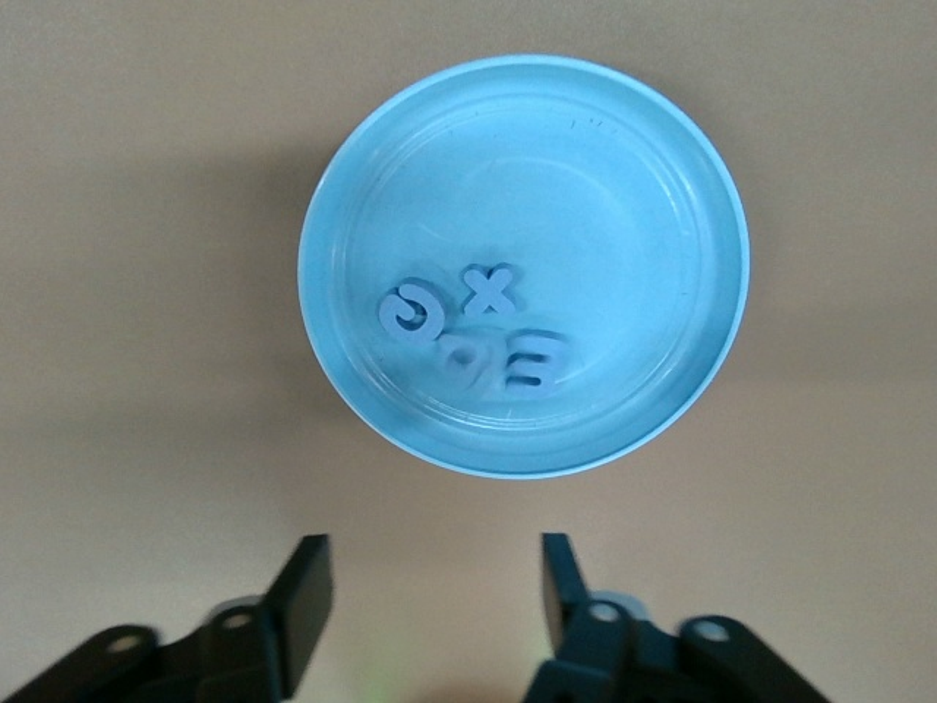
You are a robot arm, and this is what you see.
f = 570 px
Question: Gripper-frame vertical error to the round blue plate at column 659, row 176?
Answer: Up by 12.5 cm.

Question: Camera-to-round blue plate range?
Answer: 23.7 cm.

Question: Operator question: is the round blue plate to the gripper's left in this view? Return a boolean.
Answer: False

